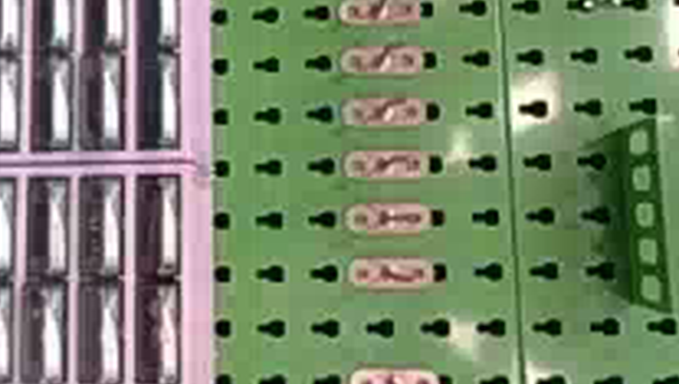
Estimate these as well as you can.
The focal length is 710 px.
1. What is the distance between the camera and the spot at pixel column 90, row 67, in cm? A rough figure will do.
52 cm.
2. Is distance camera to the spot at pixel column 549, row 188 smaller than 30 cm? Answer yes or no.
No.
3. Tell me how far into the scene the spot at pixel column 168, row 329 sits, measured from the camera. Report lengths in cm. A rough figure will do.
52 cm.
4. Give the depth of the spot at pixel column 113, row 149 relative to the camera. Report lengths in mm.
514 mm.
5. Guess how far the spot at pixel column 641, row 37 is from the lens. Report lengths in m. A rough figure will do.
0.70 m.
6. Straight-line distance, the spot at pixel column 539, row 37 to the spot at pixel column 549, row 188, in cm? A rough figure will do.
14 cm.
